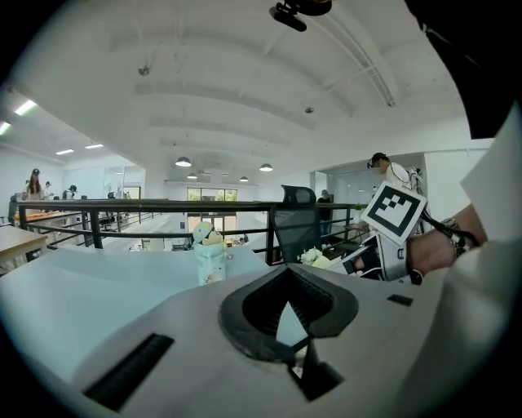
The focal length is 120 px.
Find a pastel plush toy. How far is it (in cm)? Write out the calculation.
Position in the image: (209, 250)
Edges: (195, 254), (224, 250)
Size in the image = √((224 - 195)² + (254 - 250)²) = 29 px
Physical size ≈ 7.2 cm
Distance from the camera = focal length · physical size / size in the image = 120 · 7.2 / 29 = 29.8 cm
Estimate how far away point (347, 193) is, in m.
3.96
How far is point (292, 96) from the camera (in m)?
2.60
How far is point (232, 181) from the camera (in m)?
6.69
